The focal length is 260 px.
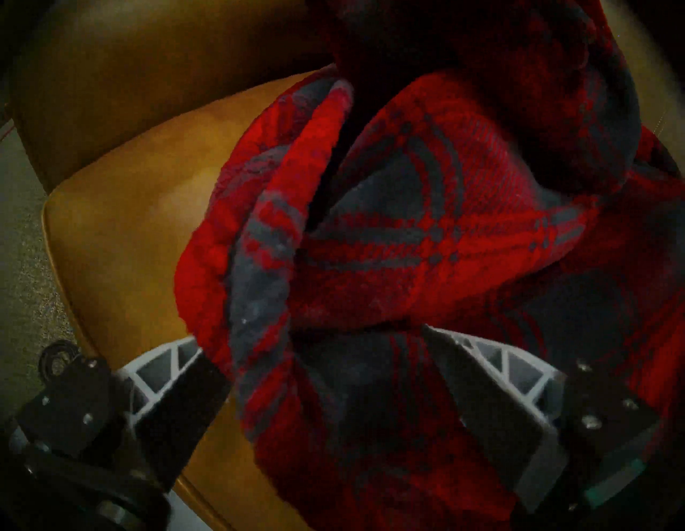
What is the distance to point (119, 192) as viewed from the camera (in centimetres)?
15.4

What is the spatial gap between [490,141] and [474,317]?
0.07 m

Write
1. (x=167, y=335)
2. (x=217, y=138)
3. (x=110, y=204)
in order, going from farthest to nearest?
(x=217, y=138)
(x=110, y=204)
(x=167, y=335)

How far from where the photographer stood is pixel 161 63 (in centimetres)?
16.5

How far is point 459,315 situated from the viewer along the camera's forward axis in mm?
111

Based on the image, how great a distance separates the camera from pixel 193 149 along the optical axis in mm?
177

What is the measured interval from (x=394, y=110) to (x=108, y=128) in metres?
0.22

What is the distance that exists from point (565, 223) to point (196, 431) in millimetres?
170

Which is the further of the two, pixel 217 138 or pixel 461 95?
pixel 217 138

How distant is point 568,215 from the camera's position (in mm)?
109

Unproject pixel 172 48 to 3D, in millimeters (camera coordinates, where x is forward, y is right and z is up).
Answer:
(162, -128, 163)

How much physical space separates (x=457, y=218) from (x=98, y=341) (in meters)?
0.19

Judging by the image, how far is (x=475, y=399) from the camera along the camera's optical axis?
0.243 feet

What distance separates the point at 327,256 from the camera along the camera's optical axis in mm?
97

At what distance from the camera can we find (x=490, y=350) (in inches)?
3.18

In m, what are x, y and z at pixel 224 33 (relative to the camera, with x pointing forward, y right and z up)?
(0.183, -0.095, 0.189)

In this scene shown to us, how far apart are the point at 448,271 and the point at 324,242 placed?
0.05 meters

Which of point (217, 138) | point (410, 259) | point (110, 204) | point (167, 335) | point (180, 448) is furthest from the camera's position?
point (217, 138)

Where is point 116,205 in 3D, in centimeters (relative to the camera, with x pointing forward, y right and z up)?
(15.0, -14.5, 3.6)

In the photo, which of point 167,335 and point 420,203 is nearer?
point 420,203

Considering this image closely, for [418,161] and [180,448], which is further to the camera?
[418,161]

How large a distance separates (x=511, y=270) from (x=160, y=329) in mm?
170

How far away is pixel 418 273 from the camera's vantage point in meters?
0.09
